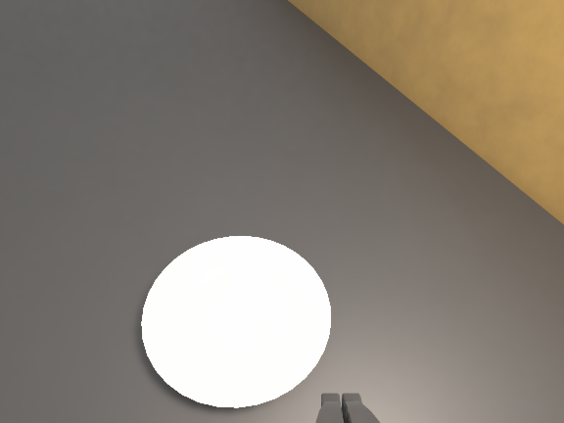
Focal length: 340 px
How far does the surface at (189, 62) sit from the surface at (369, 188)? Just about 43cm.
I'm wondering how far the surface at (347, 302) is from the plate located at (236, 321). ~12cm
Compared to the surface at (347, 302), how much farther from the lens is the surface at (189, 62)? The surface at (189, 62) is farther by 32cm.
What's the 3D distance the surface at (96, 348) to the surface at (329, 212)? My estimate is 29cm.
Find out if the plate located at (236, 321) is farther than 50cm from the camera
(Y/N) N
Please estimate how far the surface at (375, 30) lies from the surface at (47, 276). Looks like 75cm.
What's the distance to the surface at (329, 212) from the camera position? Depth: 45cm.
Out of the surface at (369, 188) and the surface at (375, 30), which is closer in? It's the surface at (369, 188).
